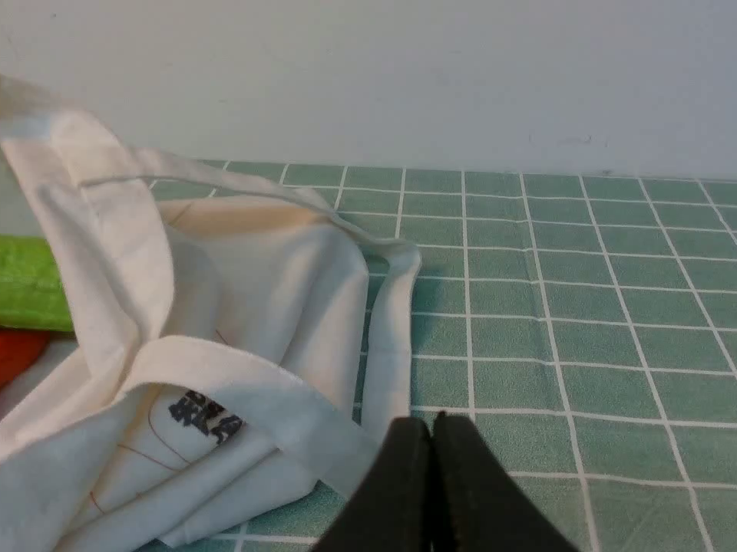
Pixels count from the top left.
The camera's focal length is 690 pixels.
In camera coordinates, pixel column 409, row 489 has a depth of 8.9 centimeters.
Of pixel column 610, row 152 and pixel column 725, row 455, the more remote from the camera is pixel column 610, row 152.
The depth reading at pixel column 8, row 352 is 30.7 centimeters.
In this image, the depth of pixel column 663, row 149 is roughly 53.0 centimeters.
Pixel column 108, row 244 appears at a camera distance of 27.9 centimeters.
